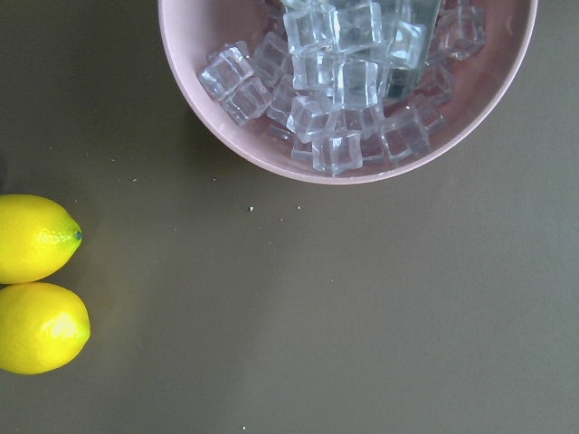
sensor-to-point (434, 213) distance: 30cm
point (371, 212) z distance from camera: 31cm
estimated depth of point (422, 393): 31cm
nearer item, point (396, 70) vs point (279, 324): point (396, 70)
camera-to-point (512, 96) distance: 29cm
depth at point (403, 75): 23cm
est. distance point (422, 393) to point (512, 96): 23cm
